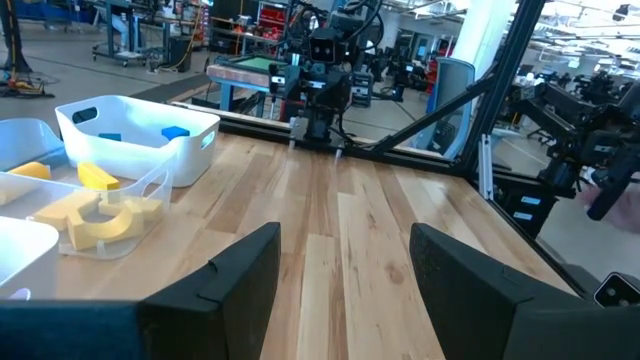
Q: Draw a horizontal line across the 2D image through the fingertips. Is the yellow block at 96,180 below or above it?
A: above
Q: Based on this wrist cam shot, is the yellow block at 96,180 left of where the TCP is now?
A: yes
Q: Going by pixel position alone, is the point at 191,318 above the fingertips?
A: no
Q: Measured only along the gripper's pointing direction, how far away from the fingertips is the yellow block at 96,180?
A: 255 mm
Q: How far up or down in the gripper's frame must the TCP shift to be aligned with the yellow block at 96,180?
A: down 69 mm
